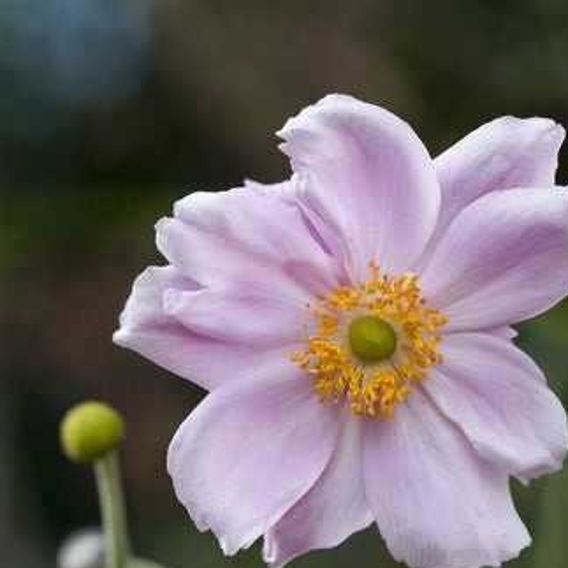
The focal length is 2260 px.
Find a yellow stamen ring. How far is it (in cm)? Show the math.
Position in the image: (371, 343)
Edge pixels: (319, 400), (419, 285)
Span in pixels = √((419 - 319)² + (400 - 285)²) = 152 px
True span ≈ 2.2 cm
Depth = focal length · true span / span in pixels = 2260 · 2.2 / 152 = 32.7 cm
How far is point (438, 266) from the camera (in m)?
0.31
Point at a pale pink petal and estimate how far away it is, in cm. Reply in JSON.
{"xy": [514, 255], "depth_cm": 30.5}
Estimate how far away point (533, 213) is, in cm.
29.8
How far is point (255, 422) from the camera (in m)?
0.31
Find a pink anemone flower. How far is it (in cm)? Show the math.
Position in the image: (368, 338)
Edge pixels: (231, 553), (505, 120)
Span in pixels = √((505 - 231)² + (553 - 120)²) = 512 px
True span ≈ 7.0 cm
Depth = focal length · true span / span in pixels = 2260 · 7.0 / 512 = 30.9 cm
